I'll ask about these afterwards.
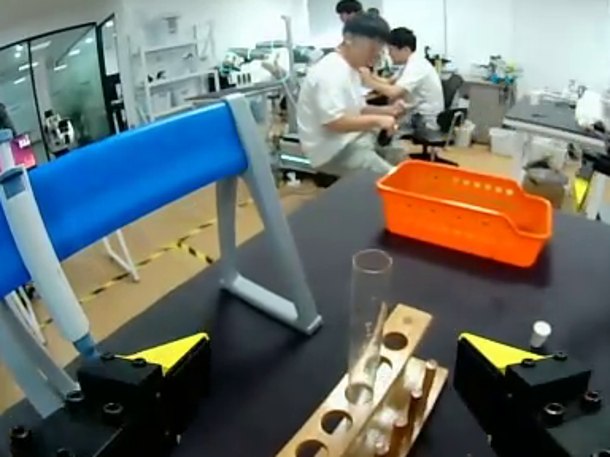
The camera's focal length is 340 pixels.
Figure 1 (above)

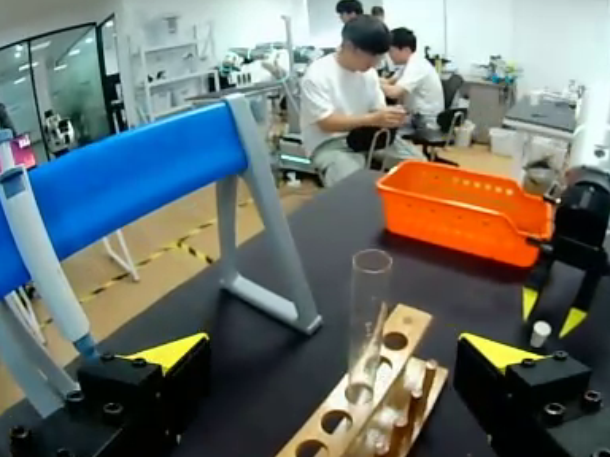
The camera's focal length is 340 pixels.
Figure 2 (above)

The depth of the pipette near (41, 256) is 165 millimeters.
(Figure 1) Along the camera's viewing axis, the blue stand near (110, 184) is 226 millimeters out.
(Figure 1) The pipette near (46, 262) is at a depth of 168 millimeters.
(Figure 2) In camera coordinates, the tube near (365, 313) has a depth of 174 millimeters.
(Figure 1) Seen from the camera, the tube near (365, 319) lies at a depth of 175 millimeters.
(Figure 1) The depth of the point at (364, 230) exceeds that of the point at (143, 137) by 345 millimeters.
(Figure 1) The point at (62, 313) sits 174 millimeters from the camera.
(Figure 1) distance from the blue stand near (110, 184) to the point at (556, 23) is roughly 5387 millimeters
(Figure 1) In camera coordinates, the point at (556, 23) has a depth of 3048 millimeters.
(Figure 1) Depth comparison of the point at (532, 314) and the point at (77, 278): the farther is the point at (77, 278).
